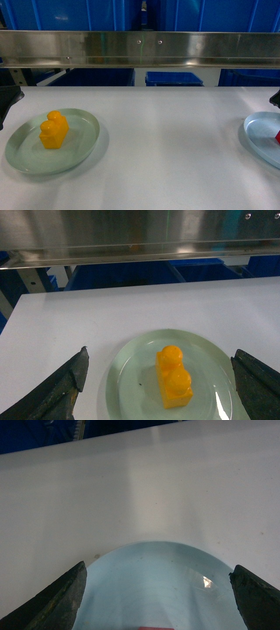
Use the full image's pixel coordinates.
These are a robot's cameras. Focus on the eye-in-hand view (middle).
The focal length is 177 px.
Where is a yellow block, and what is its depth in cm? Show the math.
Location: (173, 378)
Edges: (166, 345), (180, 406)
Size in pixels = sqrt((180 - 166)^2 + (406 - 345)^2) = 63 px
Physical size ≈ 7.5 cm
Distance from the camera = focal length * physical size / size in pixels = 177 * 7.5 / 63 = 21.1 cm
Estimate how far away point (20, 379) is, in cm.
24.9
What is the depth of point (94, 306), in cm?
35.9
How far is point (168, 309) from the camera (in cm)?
35.9
